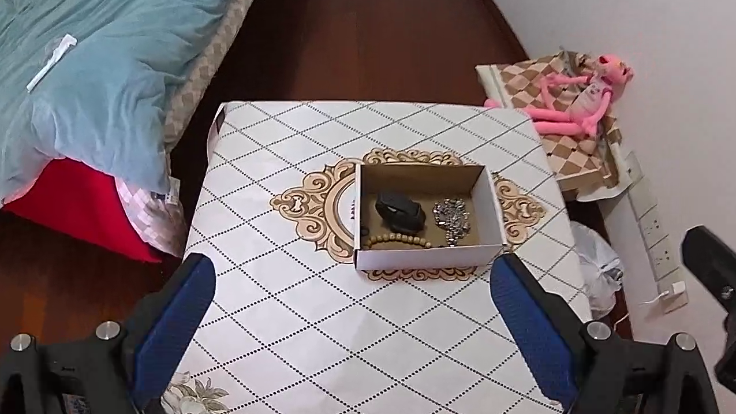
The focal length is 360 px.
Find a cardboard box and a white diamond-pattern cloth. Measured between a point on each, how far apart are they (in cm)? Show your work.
Cardboard box: at (426, 182), depth ≈ 48.3 cm
White diamond-pattern cloth: at (339, 373), depth ≈ 35.6 cm
Gap in the image plane ≈ 24.5 cm
Depth gap = 48.3 - 35.6 = 12.7 cm
Total distance = √(gap in the image plane² + depth gap²) = √(24.5² + 12.7²) = 27.6 cm
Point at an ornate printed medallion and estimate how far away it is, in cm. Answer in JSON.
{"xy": [320, 206], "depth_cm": 49.8}
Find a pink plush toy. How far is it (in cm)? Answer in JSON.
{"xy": [605, 84], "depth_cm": 77.9}
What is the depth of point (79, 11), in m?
0.725
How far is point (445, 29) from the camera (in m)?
1.603
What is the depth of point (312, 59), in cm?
143.0
